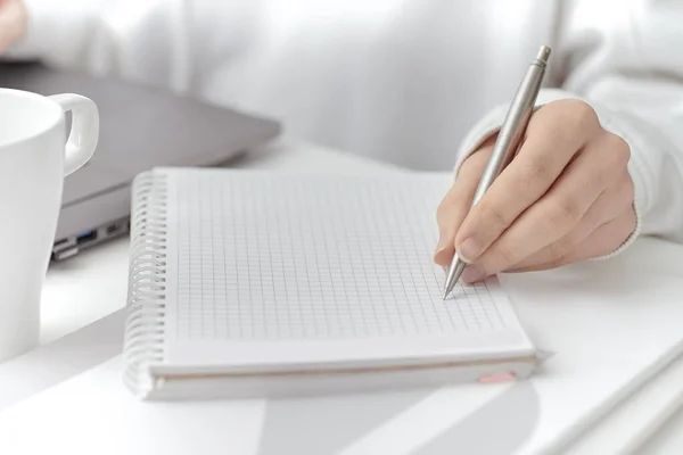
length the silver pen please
0.126 metres

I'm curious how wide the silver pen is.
0.010 metres

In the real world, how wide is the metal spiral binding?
0.015 metres

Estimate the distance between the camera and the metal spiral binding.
0.577 metres

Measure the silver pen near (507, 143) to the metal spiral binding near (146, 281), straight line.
0.177 metres

